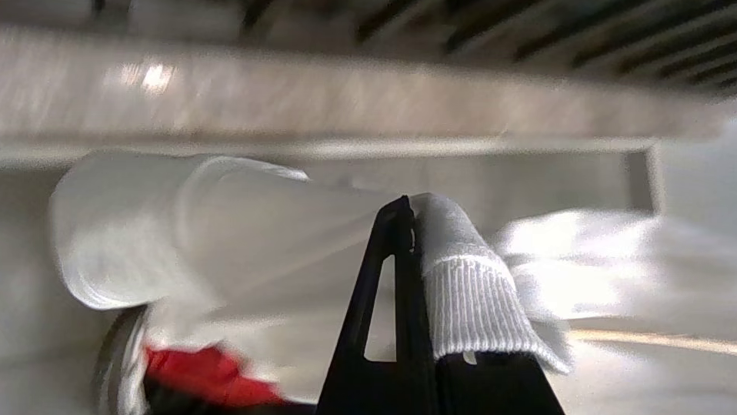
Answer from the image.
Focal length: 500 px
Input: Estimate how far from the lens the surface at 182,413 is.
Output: Roughly 46.2 centimetres
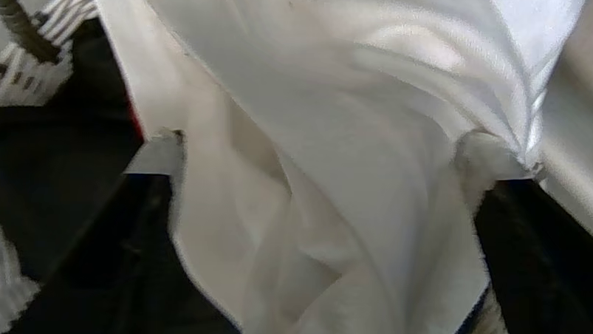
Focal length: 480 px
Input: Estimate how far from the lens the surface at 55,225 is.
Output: Roughly 25.7 centimetres
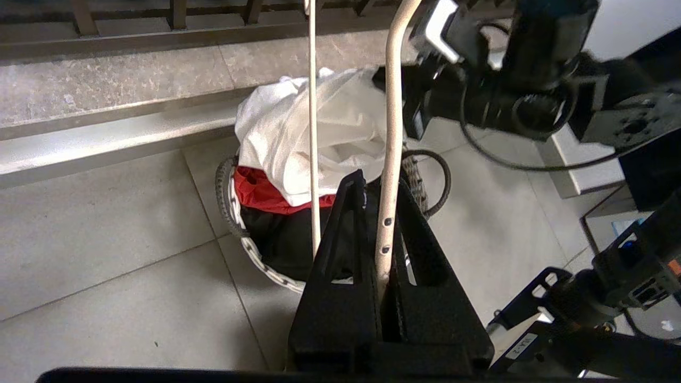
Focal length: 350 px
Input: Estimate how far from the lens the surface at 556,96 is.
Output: Roughly 32.8 centimetres
